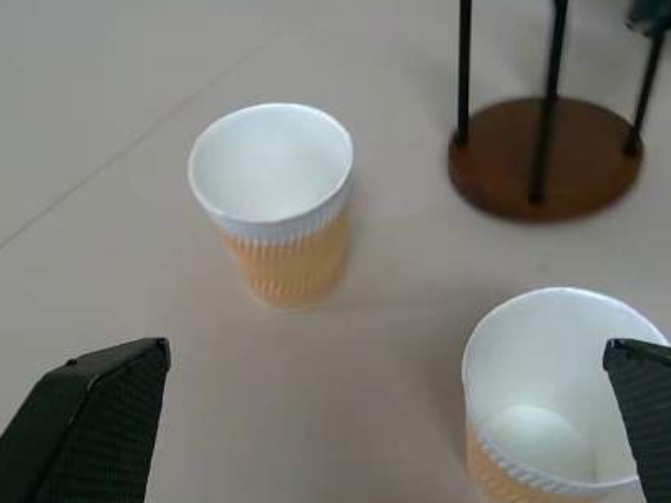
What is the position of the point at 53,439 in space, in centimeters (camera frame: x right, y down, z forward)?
(-2.9, 1.9, 6.5)

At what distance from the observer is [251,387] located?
0.313 meters

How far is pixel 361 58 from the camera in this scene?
0.460 meters

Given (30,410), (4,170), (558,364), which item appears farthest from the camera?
(4,170)

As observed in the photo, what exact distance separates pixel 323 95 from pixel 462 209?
0.437 feet

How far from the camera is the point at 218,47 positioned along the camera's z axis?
48.5 centimetres

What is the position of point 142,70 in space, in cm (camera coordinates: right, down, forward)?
(-13.9, -13.0, 47.9)

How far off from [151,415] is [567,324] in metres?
0.186

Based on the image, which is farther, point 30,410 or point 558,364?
point 558,364

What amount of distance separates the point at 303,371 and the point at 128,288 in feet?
0.369

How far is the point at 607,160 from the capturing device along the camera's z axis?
373 millimetres

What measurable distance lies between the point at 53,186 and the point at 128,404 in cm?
36.9

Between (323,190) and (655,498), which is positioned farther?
(323,190)

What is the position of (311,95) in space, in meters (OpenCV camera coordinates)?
(-0.016, -0.103, 0.443)

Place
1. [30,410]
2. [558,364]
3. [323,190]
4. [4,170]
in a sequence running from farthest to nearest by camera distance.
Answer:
[4,170]
[323,190]
[558,364]
[30,410]

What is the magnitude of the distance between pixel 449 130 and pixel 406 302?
129 mm

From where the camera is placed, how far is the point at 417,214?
37.1 centimetres

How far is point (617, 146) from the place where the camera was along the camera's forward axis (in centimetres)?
37.8

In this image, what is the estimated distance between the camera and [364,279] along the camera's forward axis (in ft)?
1.139

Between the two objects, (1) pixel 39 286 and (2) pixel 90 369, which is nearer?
(2) pixel 90 369

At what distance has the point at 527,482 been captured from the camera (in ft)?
0.696

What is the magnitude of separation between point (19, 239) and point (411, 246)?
234 mm

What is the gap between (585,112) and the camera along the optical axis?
397 millimetres
